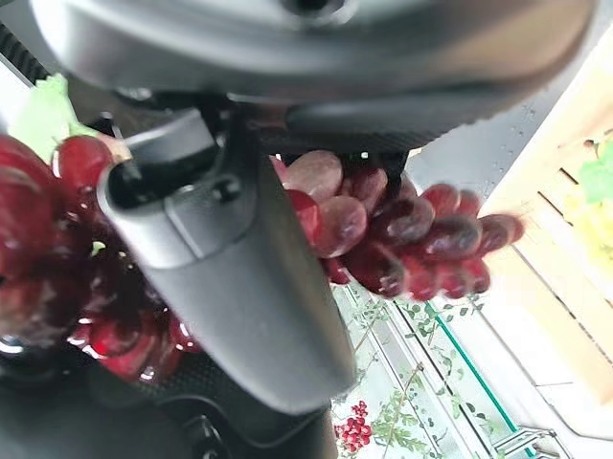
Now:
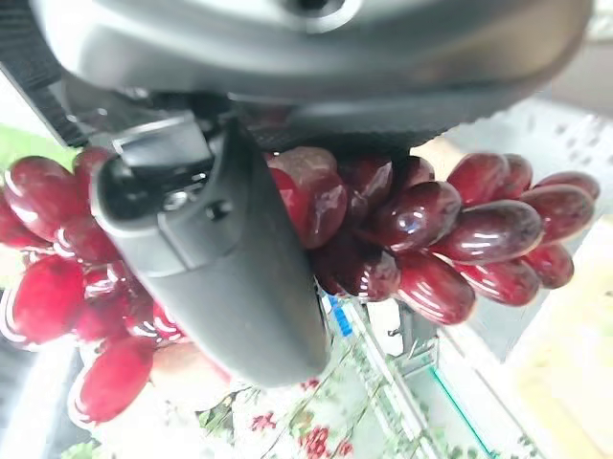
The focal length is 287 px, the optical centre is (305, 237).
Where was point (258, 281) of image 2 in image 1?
moved
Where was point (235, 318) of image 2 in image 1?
moved
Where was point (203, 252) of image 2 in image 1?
moved
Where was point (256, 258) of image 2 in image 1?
moved
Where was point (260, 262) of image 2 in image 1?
moved
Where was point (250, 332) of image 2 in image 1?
moved
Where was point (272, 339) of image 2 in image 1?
moved
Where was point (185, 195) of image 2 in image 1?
moved
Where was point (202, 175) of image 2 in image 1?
moved
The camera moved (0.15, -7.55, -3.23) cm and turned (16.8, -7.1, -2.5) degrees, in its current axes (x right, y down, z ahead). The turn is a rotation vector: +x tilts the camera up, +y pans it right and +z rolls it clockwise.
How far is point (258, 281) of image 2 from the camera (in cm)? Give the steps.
In image 1: it moved, so can't triangulate
Depth by eye ≈ 6.2 cm
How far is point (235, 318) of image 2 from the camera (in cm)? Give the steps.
In image 1: it moved, so can't triangulate
Depth by eye ≈ 6.5 cm
